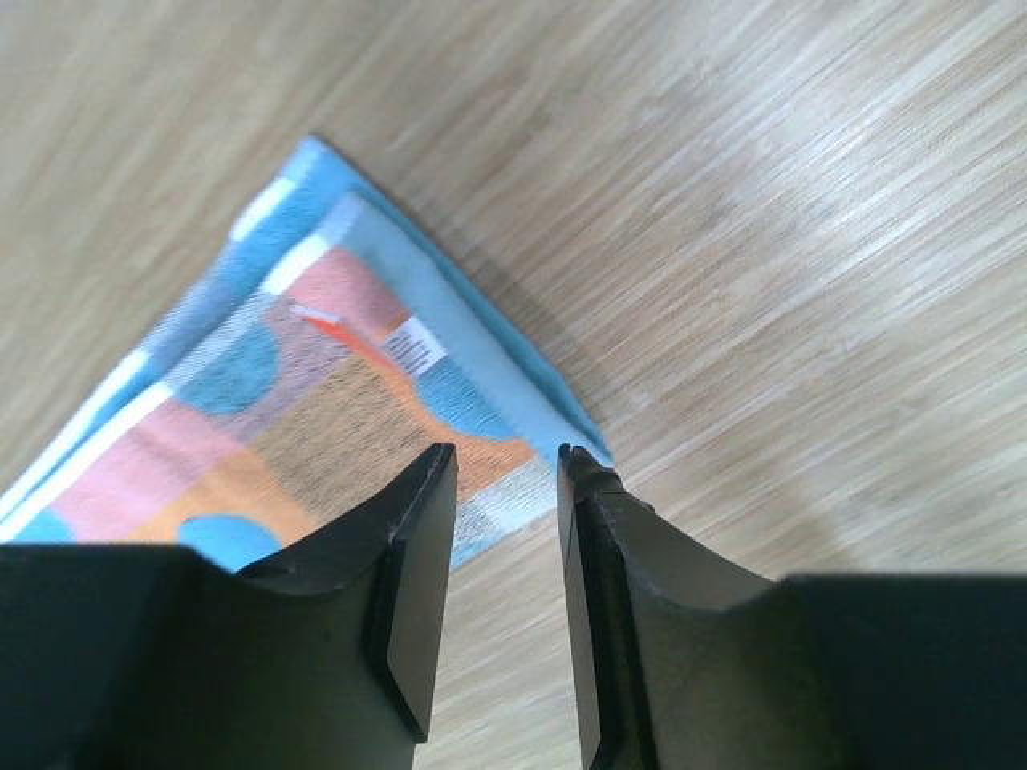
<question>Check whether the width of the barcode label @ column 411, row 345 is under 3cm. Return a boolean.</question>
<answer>True</answer>
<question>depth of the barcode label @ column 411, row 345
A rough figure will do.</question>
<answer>Roughly 19cm from the viewpoint.</answer>
